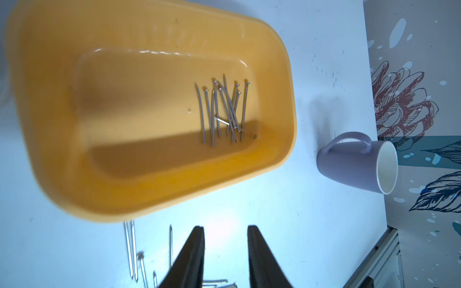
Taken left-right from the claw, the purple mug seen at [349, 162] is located two hundred eight millimetres right.
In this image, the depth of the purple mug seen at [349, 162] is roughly two hundred seventy-six millimetres.
